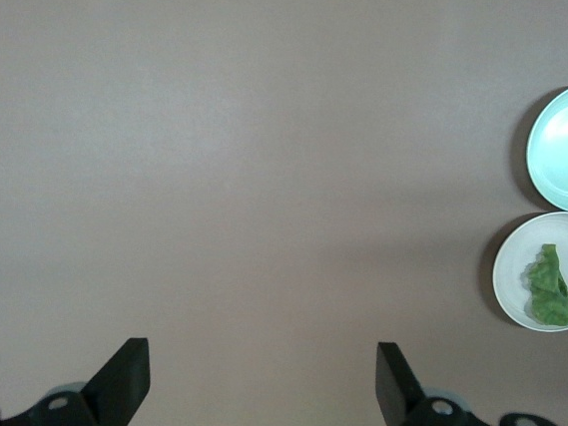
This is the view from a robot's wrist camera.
- Locate the lettuce and estimate the distance from the camera (centimetres). (Use n/a if it's out of view.)
- 547,287, 59cm
